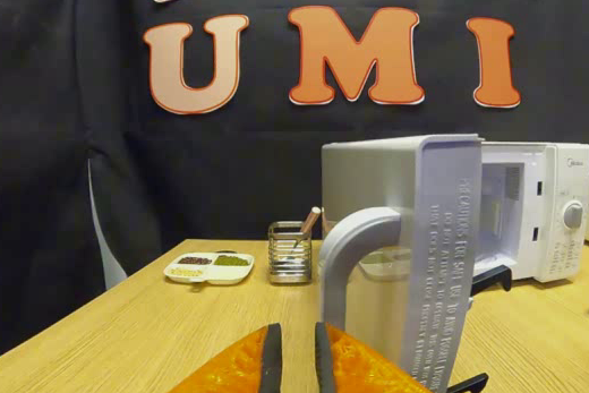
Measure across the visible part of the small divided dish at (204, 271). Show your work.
Actual span ~ 16.4 cm
Opposite edges: (165, 268), (252, 268)
Span in the image = 252 - 165 = 87 px
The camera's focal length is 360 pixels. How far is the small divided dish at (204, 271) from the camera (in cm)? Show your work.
Depth = focal length * actual span / span in the image = 360 * 16.4 / 87 = 67.9 cm
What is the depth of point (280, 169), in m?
0.998
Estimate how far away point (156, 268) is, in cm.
66.6
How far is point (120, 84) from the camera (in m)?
1.033
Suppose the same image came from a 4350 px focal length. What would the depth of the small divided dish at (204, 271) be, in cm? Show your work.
Depth = focal length * actual span / span in the image = 4350 * 16.4 / 87 = 820.0 cm
